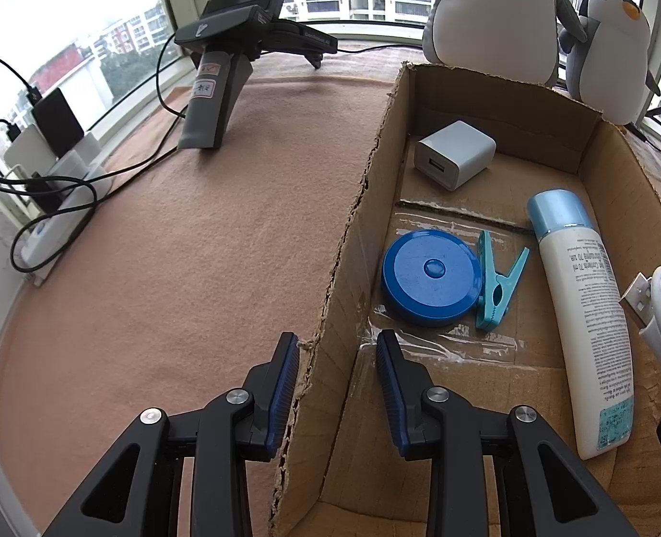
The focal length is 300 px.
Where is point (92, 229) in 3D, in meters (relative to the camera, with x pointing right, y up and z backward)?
(-0.215, 0.034, -0.200)

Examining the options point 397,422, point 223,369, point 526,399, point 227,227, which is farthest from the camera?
point 227,227

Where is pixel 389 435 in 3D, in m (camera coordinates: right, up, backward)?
(0.024, -0.069, -0.107)

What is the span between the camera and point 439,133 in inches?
6.50

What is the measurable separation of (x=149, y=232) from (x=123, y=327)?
74 mm

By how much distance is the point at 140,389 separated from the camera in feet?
0.425

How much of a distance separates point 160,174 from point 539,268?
0.295 metres

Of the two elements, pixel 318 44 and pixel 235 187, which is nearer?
pixel 235 187

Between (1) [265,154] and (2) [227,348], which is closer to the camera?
(2) [227,348]

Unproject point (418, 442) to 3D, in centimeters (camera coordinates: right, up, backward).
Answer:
(2.3, -4.6, -6.5)

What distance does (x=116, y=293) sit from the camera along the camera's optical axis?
163 mm

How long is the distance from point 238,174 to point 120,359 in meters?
0.153

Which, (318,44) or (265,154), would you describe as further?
(318,44)

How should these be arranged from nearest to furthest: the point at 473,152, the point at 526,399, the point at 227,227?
the point at 526,399 < the point at 473,152 < the point at 227,227

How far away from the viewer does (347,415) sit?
0.370 feet

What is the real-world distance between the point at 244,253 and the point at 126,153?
234mm

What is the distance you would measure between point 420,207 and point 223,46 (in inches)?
8.51

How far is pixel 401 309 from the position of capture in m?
0.126

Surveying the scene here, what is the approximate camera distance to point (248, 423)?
0.232 feet

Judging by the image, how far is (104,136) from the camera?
26.1cm

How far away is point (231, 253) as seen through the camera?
0.169 m

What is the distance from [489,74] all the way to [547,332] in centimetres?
17.0

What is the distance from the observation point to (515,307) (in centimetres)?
13.0
